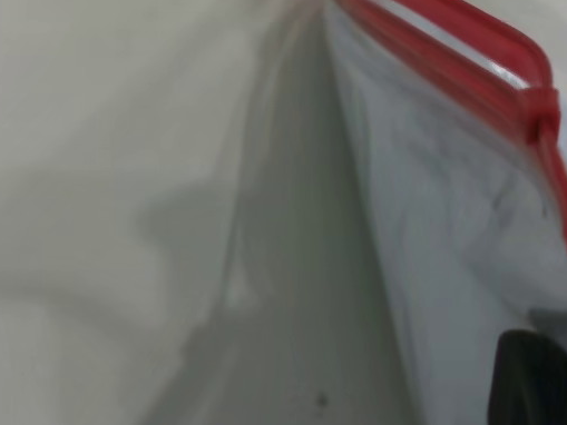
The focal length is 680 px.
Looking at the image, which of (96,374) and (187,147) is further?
(187,147)

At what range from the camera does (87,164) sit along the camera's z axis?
0.22 m

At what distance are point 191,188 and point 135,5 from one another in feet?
0.27

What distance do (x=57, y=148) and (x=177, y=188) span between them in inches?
1.59

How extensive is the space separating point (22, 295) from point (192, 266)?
5.3 centimetres

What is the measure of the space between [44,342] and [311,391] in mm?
85

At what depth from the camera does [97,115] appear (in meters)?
0.23

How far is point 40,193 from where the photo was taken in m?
0.20

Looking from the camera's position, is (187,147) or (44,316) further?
(187,147)

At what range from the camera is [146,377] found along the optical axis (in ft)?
0.63

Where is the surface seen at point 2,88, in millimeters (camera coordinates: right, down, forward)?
(-87, -38, 215)

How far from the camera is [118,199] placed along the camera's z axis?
0.22 metres

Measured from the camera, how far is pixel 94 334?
0.19 m

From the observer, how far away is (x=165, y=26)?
269 millimetres

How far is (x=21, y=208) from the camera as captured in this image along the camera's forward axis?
19.8 centimetres

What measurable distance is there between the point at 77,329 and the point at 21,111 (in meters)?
0.07

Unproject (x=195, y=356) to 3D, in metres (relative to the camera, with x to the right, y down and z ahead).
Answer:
(-0.026, 0.043, 0.204)

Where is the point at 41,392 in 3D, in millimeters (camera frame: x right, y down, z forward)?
(-61, 46, 175)

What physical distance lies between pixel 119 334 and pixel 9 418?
3.7 cm

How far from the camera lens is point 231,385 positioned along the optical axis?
20.6 cm
